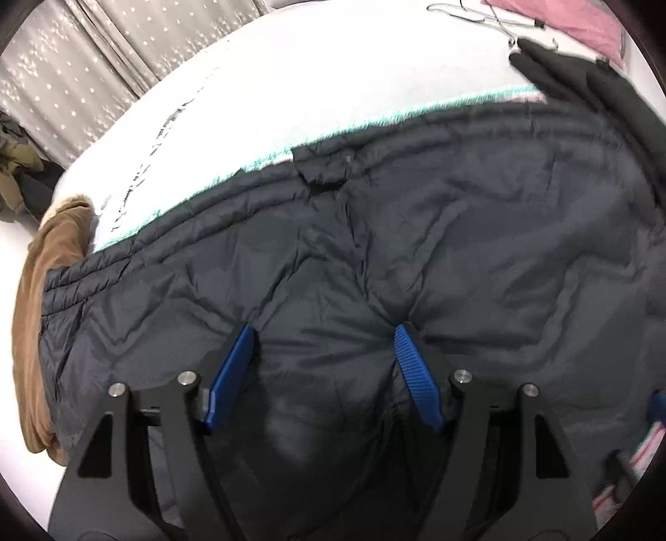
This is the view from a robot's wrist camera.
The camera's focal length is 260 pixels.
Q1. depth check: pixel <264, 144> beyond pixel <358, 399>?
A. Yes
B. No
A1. A

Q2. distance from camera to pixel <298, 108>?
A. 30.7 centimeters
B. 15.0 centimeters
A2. A

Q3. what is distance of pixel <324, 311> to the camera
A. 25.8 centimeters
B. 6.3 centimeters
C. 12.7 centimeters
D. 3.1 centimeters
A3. C

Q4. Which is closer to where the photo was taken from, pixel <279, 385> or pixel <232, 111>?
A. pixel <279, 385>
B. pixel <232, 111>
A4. A

